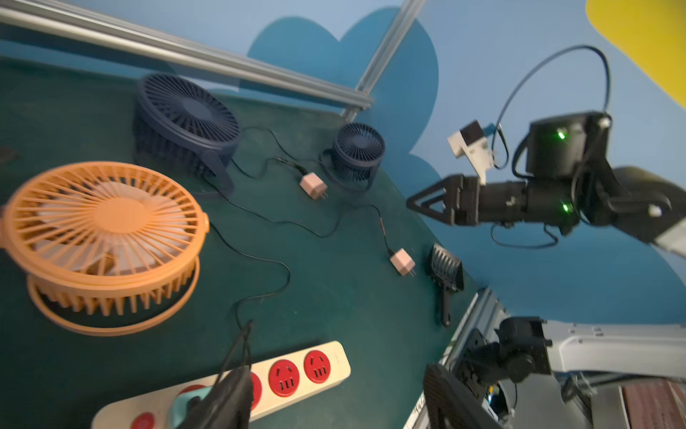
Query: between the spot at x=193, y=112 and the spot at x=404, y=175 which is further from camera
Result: The spot at x=404, y=175
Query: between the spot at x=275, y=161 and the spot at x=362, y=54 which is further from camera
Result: The spot at x=362, y=54
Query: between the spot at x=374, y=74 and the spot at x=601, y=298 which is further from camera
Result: The spot at x=374, y=74
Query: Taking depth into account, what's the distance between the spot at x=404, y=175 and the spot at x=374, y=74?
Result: About 30.6 cm
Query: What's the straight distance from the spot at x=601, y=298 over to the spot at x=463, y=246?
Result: About 29.9 cm
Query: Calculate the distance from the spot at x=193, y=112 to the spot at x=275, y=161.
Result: About 18.9 cm
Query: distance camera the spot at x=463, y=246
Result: About 70.2 cm
